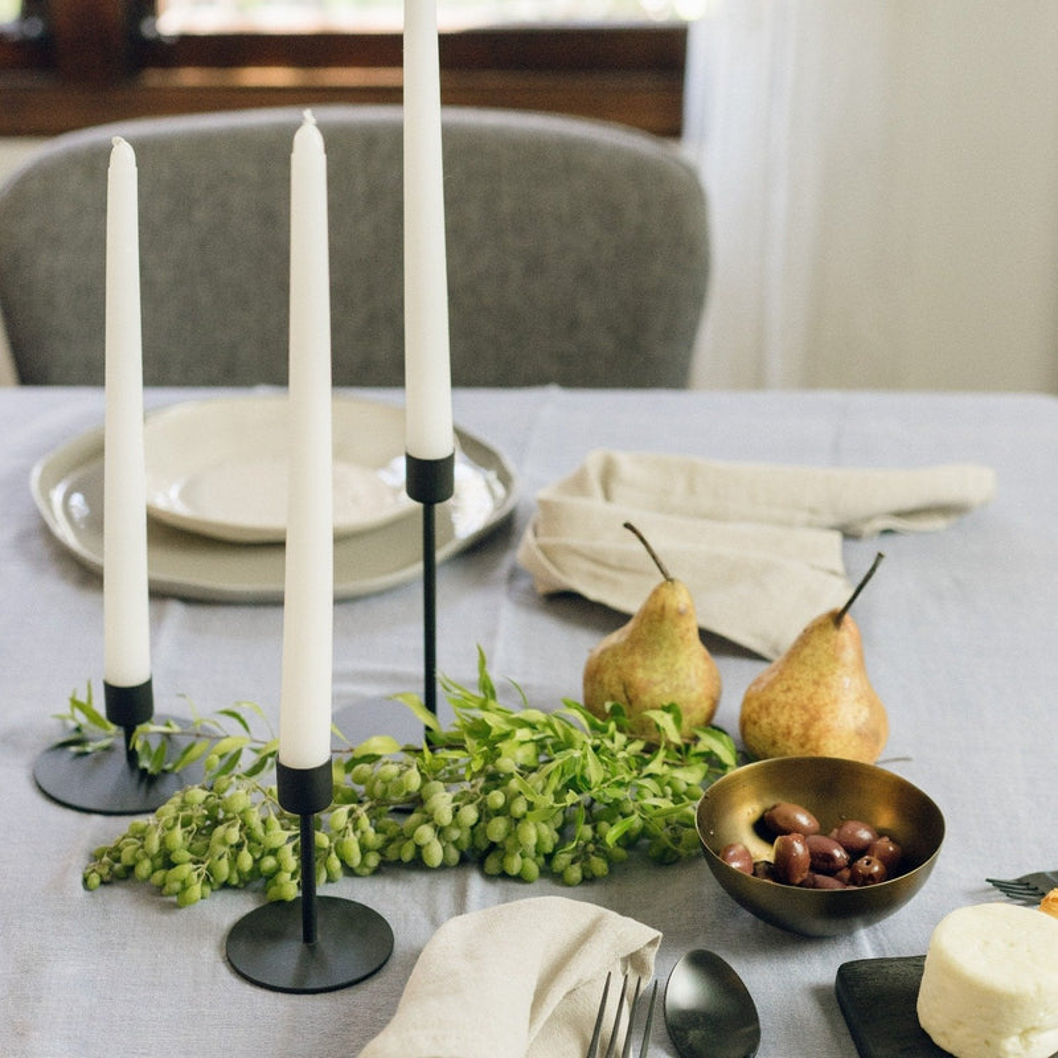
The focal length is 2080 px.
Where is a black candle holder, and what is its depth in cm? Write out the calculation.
Pixel: (429, 495)
Edges: (429, 460), (434, 714)
Span in the image = √((434 - 429)² + (714 - 460)²) = 254 px
Physical span ≈ 12.4 cm
Distance from the camera = focal length × physical span / span in the image = 2080 × 12.4 / 254 = 101.5 cm
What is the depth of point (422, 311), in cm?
97.3
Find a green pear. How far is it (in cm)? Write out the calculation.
Pixel: (656, 660)
Edges: (640, 533), (646, 737)
Span in the image = √((646 - 640)² + (737 - 533)²) = 204 px
Physical span ≈ 10.4 cm
Distance from the camera = focal length × physical span / span in the image = 2080 × 10.4 / 204 = 106.0 cm
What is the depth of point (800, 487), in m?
1.321
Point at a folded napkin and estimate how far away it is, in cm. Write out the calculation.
Pixel: (732, 534)
Edges: (521, 546), (989, 499)
Span in the image = √((989 - 521)² + (546 - 499)²) = 470 px
Physical span ≈ 28.7 cm
Distance from the camera = focal length × physical span / span in the image = 2080 × 28.7 / 470 = 127.0 cm
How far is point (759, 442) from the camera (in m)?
1.507
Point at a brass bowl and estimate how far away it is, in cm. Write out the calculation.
Pixel: (829, 810)
Edges: (697, 825), (938, 847)
Span in the image = √((938 - 697)² + (847 - 825)²) = 242 px
Physical span ≈ 11.3 cm
Distance from the camera = focal length × physical span / span in the image = 2080 × 11.3 / 242 = 97.1 cm
